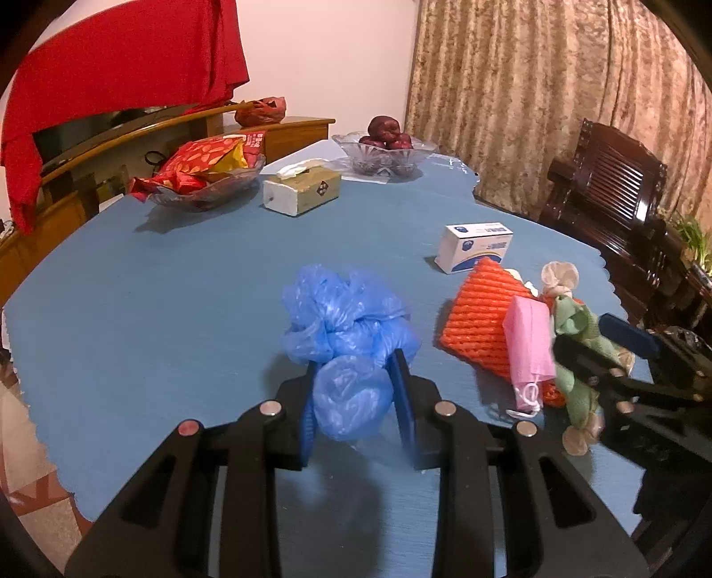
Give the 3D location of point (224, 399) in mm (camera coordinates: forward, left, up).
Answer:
(187, 107, -86)

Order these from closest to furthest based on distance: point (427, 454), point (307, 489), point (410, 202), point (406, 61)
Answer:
point (427, 454)
point (307, 489)
point (410, 202)
point (406, 61)

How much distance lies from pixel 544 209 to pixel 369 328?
1.402m

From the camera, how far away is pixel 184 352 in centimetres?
21.7

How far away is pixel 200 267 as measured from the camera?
1.043ft

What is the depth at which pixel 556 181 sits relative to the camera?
39.17 inches

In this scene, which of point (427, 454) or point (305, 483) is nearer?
point (427, 454)

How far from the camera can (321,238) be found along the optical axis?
0.381 meters

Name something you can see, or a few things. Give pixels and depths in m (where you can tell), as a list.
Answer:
- tissue box [303,191]: 0.409 m
- crumpled blue plastic bag [347,329]: 0.118 m
- blue cloth [178,302]: 0.265 m
- ribbed orange foam net sleeve [481,325]

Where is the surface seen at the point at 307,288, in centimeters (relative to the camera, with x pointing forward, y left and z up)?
(12.5, 2.4, 0.1)

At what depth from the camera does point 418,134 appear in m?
2.192

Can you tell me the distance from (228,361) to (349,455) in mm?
131

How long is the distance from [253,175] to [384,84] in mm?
2098

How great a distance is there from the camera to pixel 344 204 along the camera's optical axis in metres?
0.476

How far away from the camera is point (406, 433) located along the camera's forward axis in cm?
7.3

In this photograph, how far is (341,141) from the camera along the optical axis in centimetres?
58.9

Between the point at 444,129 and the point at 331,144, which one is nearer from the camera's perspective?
the point at 331,144

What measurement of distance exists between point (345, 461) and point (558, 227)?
139.6 cm
